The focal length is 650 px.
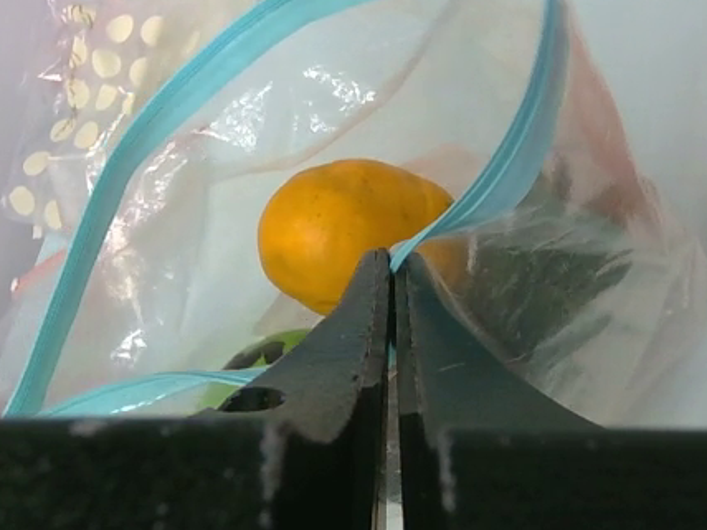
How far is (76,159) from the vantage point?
26.07 inches

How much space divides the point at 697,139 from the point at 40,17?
0.793m

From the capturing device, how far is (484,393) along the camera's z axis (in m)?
0.069

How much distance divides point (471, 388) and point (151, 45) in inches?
26.71

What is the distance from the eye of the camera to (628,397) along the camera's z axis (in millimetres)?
317

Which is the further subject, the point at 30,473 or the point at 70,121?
the point at 70,121

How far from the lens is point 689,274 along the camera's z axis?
1.052 feet

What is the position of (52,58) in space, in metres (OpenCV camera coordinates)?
(-0.325, -0.224, 0.717)

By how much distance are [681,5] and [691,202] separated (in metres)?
0.127

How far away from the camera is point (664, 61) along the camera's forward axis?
367mm

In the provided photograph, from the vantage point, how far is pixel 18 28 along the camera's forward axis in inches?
31.87

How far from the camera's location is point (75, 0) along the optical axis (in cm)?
68.4

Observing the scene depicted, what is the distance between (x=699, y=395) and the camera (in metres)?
0.304

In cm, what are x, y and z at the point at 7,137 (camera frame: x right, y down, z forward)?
(-42.3, -15.6, 81.5)

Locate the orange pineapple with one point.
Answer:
(337,223)

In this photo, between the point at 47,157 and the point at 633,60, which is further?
the point at 47,157

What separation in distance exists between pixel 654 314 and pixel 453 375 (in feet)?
0.921

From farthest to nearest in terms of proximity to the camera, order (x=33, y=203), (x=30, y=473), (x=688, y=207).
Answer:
(x=33, y=203), (x=688, y=207), (x=30, y=473)
